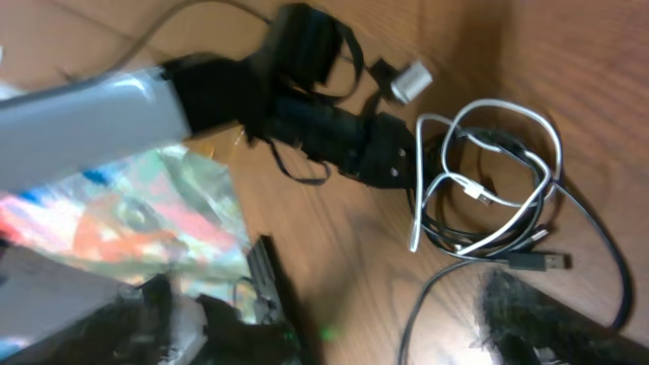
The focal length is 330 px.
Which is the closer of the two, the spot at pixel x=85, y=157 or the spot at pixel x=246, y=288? spot at pixel x=85, y=157
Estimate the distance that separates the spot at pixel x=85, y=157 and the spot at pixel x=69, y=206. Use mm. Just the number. 780
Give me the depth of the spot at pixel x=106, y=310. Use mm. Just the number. 70
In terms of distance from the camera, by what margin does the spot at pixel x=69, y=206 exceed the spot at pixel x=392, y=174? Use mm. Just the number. 508
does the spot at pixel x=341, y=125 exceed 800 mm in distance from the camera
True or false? false
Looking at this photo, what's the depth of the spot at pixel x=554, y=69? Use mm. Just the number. 307
